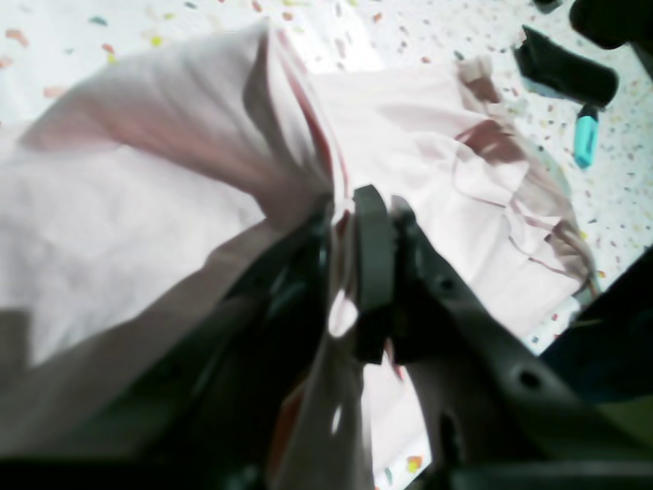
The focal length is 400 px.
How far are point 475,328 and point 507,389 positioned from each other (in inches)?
0.53

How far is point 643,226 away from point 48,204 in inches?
20.51

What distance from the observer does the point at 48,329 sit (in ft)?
0.52

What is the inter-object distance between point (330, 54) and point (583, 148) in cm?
29.0

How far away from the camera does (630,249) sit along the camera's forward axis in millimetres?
383

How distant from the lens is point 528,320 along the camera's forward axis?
27.7cm

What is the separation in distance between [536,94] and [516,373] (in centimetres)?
44.4

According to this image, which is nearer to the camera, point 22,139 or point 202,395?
point 202,395

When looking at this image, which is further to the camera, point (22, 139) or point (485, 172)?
point (485, 172)

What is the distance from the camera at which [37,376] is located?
15.5 centimetres

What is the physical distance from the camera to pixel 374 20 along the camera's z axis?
0.34 m

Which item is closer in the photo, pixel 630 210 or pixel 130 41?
pixel 130 41

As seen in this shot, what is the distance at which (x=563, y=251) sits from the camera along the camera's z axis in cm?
31.2

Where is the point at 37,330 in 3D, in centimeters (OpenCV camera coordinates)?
(-11.0, 3.3, 15.9)

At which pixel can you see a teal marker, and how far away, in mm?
(585, 135), 415 mm

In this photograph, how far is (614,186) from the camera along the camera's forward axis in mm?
412

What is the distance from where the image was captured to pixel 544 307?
0.939ft

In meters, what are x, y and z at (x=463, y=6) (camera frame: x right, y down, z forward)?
(0.147, -0.254, 0.415)
